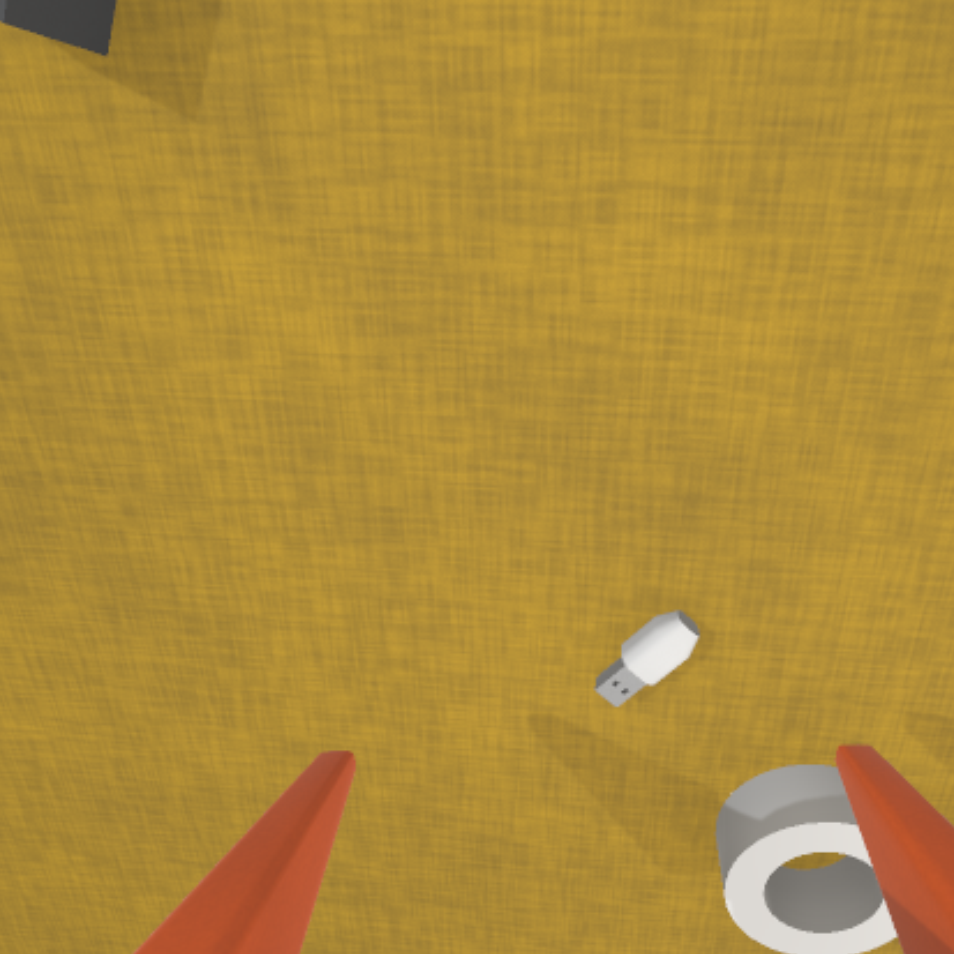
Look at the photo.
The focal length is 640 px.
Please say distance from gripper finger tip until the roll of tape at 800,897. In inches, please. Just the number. 4.3
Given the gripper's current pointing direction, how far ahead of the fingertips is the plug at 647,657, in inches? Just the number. 1.3
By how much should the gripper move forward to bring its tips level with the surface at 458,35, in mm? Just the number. 47
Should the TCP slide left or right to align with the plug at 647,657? right
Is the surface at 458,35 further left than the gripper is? Yes
